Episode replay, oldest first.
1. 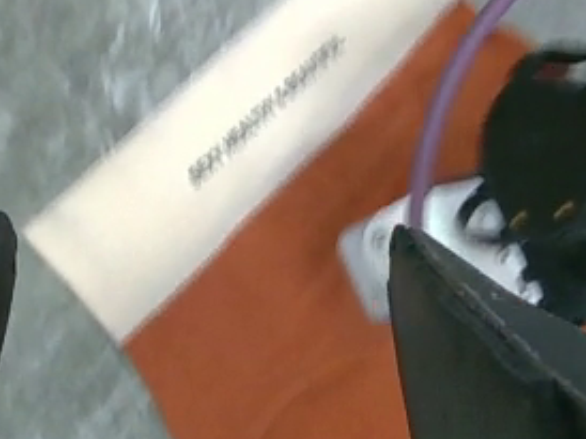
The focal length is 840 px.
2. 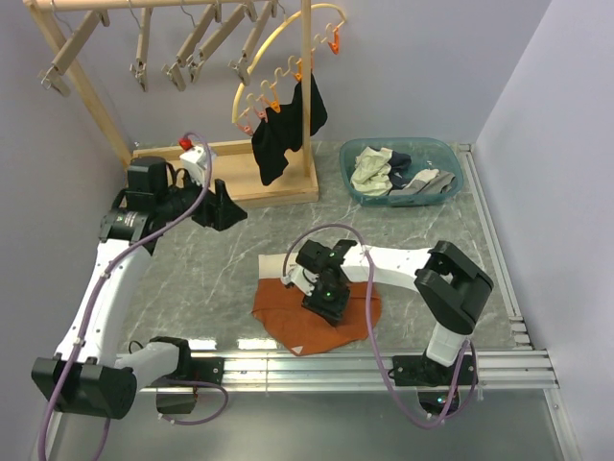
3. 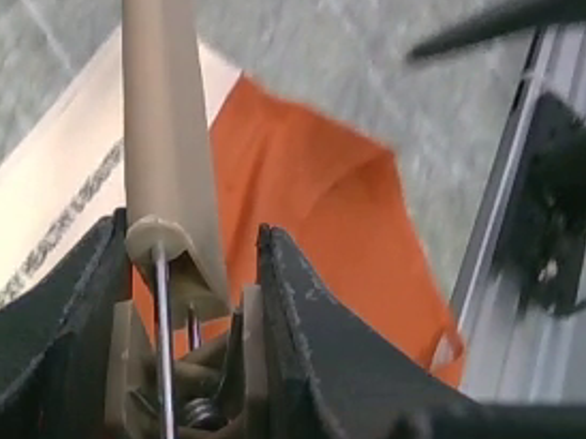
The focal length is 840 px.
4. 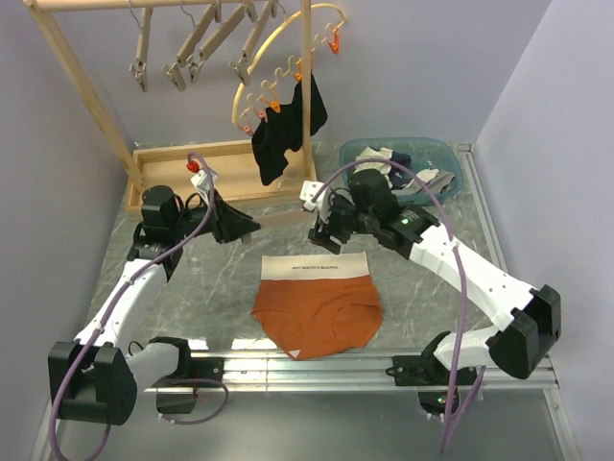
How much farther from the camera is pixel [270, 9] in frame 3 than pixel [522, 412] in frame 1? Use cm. 47.0
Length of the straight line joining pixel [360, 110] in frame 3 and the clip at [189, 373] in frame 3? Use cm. 45.2
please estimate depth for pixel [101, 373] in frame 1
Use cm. 41.2
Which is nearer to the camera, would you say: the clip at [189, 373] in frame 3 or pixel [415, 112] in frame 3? clip at [189, 373] in frame 3
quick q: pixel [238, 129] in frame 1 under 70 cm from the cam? yes
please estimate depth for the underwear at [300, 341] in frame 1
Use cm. 45.4
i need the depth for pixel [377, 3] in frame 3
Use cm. 63.0
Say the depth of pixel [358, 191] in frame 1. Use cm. 48.0
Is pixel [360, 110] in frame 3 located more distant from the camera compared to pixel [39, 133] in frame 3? yes
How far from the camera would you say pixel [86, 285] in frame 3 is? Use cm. 10.9
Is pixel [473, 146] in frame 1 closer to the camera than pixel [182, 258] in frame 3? no
